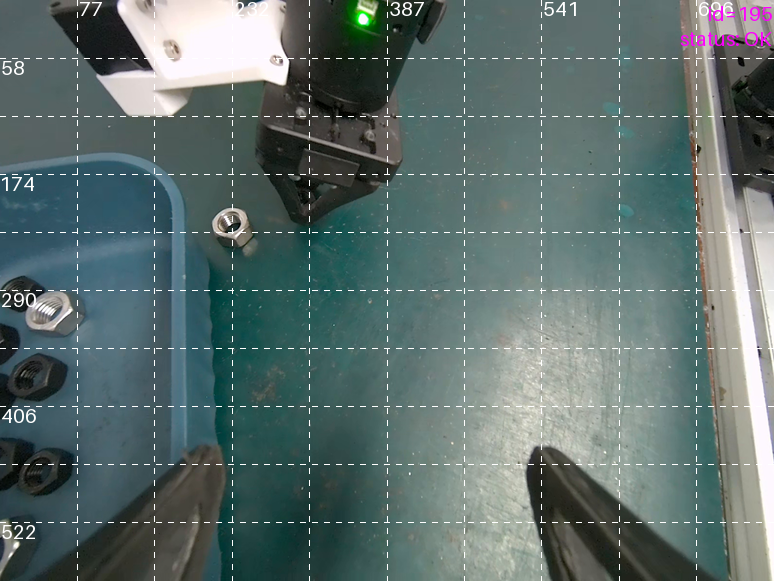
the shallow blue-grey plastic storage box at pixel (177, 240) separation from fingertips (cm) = 13.1
